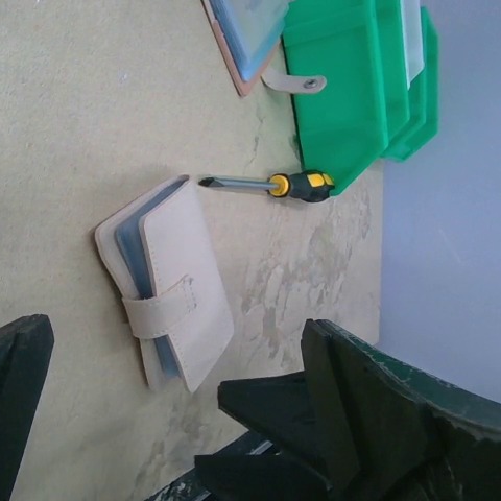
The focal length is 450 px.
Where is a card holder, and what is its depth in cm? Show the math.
Pixel: (177, 280)
Opposite edges: (141, 195), (193, 392)
Size in the image = sqrt((193 - 141)**2 + (392 - 195)**2) = 204 px
Real size ~ 11.2 cm
Depth = focal length * real size / size in the image = 450 * 11.2 / 204 = 24.7 cm
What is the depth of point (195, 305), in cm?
24.5
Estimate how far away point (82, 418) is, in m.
0.222
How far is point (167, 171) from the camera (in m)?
0.270
